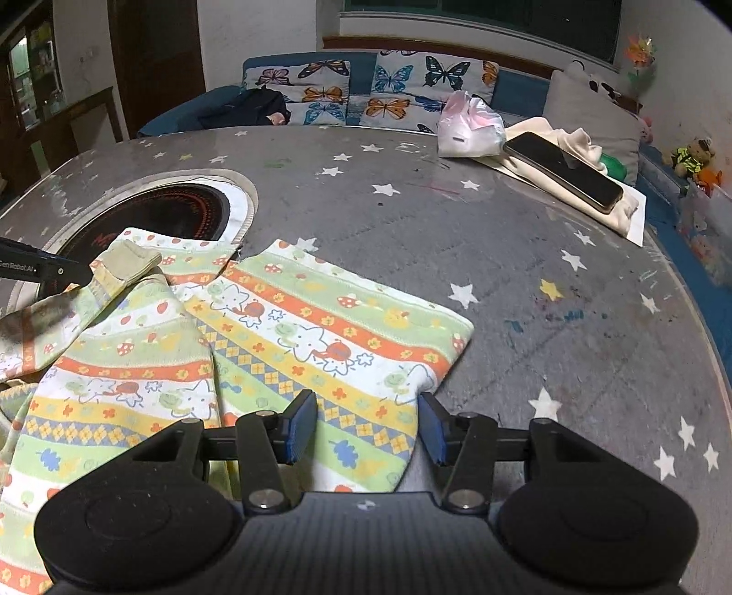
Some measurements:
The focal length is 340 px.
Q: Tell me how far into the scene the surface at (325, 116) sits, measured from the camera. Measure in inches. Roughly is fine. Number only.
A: 56
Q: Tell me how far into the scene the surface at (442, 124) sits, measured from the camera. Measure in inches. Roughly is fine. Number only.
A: 15
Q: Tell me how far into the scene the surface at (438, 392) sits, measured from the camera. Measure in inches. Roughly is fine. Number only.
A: 7
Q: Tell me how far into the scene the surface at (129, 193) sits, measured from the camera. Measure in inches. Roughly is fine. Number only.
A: 14
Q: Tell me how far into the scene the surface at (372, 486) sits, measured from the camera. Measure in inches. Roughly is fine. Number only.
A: 5
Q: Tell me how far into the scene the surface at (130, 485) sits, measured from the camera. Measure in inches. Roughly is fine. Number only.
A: 2
